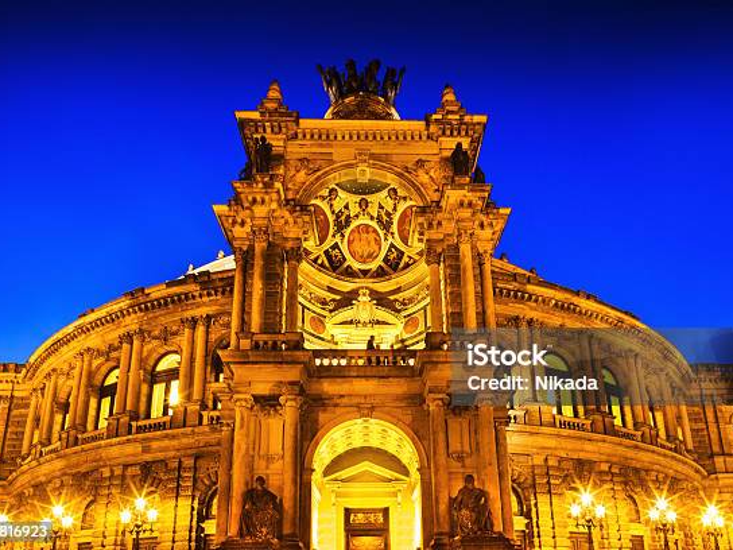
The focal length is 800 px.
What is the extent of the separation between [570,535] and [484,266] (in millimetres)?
15754

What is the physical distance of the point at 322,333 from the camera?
32.1m

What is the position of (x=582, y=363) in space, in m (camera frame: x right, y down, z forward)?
(11.01, 4.49, 40.70)

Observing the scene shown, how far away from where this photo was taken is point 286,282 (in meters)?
26.6

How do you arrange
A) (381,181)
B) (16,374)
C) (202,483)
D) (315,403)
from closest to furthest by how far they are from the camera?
1. (315,403)
2. (381,181)
3. (202,483)
4. (16,374)

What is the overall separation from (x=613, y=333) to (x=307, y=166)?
877 inches

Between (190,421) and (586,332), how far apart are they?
2056 centimetres

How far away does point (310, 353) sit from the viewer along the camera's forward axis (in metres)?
24.0

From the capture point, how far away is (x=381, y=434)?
2584 cm

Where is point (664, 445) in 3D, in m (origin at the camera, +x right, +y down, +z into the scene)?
(15.46, 8.83, 41.36)

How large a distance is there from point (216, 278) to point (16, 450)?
57.2 ft

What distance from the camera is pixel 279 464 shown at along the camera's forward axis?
22.9 metres

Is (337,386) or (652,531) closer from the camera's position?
(337,386)

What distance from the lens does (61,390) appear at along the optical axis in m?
43.9

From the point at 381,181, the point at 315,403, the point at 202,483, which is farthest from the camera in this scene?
the point at 202,483

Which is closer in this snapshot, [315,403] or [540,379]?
[315,403]

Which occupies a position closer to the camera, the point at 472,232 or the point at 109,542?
the point at 472,232

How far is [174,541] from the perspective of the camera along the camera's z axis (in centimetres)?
3518

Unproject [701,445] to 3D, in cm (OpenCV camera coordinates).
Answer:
(1973, 1004, 4702)

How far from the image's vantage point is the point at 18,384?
4873 centimetres

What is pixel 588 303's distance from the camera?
42.2 m

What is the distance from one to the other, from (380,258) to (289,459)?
10.8 metres

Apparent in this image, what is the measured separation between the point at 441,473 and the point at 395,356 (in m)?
4.06
